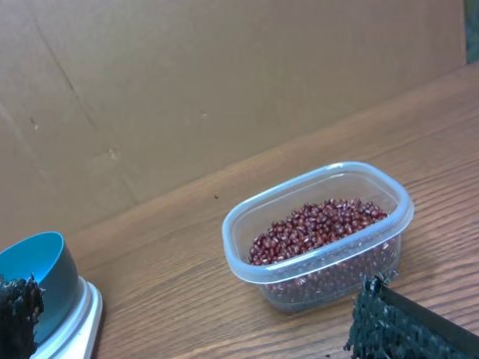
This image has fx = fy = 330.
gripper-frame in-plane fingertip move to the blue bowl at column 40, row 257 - left 0.217 m, down 0.205 m
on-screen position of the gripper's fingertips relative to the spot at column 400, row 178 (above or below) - below
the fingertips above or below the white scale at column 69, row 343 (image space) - above
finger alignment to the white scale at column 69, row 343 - left 0.143 m, down 0.234 m
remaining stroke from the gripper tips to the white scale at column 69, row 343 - 0.168 m
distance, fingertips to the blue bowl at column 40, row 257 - 0.406 m
